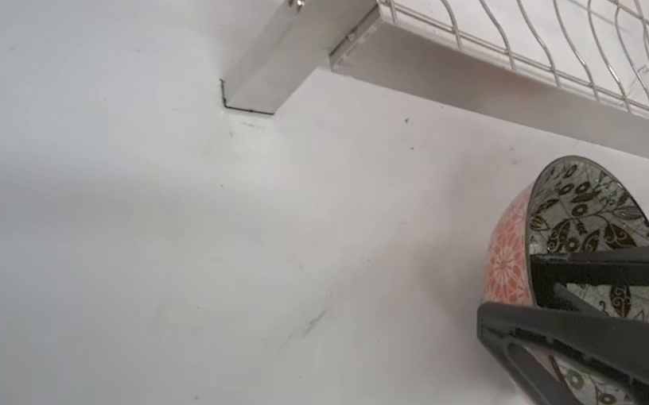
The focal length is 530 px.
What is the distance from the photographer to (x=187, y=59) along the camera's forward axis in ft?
0.671

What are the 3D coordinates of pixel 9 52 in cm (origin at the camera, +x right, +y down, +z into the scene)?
(-8.7, -4.1, 17.7)

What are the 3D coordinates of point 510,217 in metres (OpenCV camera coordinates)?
(0.072, 0.005, 0.194)

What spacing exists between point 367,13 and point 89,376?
123 mm

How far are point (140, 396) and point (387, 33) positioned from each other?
123mm

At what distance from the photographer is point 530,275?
173 mm

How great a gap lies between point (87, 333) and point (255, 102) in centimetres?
8.9

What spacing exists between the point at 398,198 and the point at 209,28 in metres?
0.098

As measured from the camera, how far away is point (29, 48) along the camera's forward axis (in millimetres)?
180

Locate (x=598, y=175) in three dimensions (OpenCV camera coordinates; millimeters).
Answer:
(125, -12, 223)

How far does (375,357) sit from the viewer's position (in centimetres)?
20.5

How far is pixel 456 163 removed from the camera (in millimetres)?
263

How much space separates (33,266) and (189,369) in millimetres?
49

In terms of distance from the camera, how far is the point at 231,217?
194 millimetres

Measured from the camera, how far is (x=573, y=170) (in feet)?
0.711

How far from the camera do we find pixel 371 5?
16.2cm

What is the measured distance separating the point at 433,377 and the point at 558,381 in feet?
0.221

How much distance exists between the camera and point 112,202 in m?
0.177
